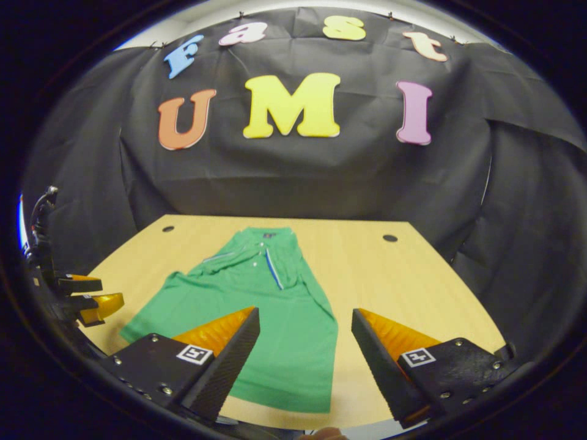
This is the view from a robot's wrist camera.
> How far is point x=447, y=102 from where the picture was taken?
484 millimeters
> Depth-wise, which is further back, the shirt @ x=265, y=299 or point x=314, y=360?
the shirt @ x=265, y=299
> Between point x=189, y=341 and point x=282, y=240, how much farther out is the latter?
531 millimeters
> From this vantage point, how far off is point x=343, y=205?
750 millimeters
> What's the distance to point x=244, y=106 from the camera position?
630 millimeters
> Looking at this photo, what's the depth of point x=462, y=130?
518 millimeters
